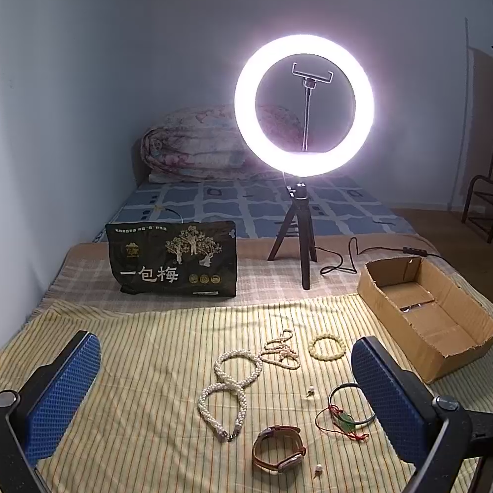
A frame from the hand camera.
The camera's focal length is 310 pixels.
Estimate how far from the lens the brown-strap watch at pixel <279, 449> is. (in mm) 298 millimeters
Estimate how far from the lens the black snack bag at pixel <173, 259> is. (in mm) 545 millimeters
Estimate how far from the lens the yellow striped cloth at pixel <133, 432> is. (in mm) 316 millimeters
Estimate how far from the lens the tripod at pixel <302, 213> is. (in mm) 577 millimeters
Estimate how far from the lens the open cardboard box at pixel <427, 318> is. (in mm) 464 millimeters
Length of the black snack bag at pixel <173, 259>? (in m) 0.240 meters
